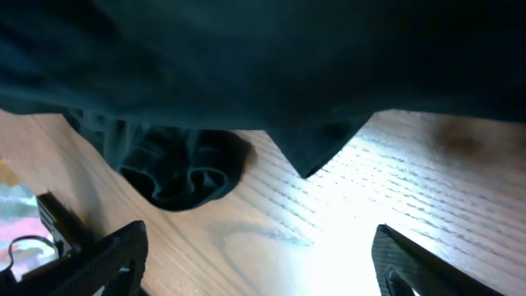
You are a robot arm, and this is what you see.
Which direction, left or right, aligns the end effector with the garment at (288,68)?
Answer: It's right for the garment at (288,68).
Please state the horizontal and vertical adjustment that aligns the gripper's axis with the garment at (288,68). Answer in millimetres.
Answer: Go 13 millimetres to the right and 53 millimetres up.
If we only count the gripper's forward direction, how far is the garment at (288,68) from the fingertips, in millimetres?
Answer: Roughly 56 millimetres ahead of the tips.
